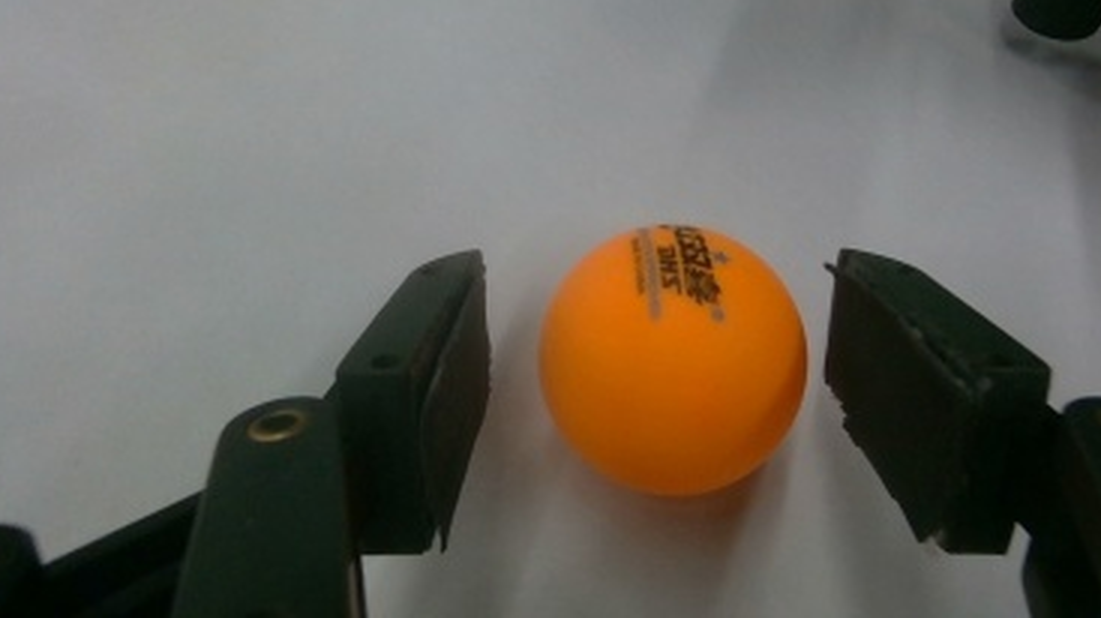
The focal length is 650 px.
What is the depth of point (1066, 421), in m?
0.06
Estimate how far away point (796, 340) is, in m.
0.09
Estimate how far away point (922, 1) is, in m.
0.21
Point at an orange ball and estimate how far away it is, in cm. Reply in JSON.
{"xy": [673, 355], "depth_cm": 8.2}
